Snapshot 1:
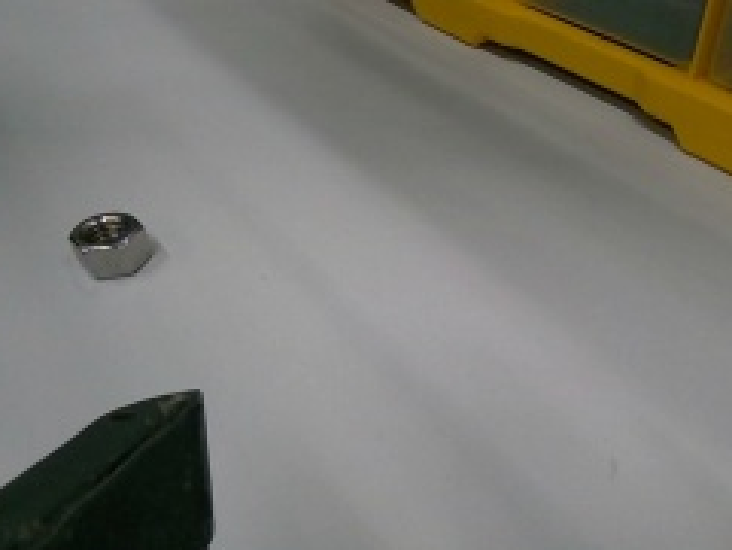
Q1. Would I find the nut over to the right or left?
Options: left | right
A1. left

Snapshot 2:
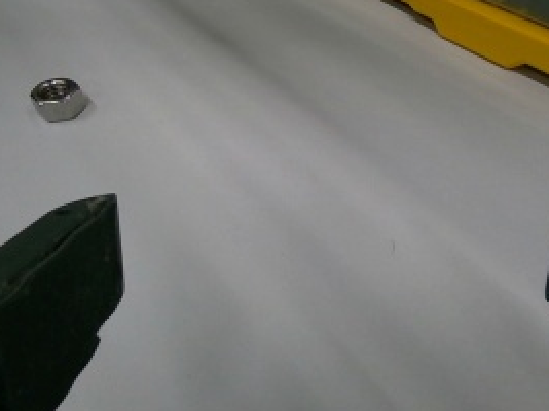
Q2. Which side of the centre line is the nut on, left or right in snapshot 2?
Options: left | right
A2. left

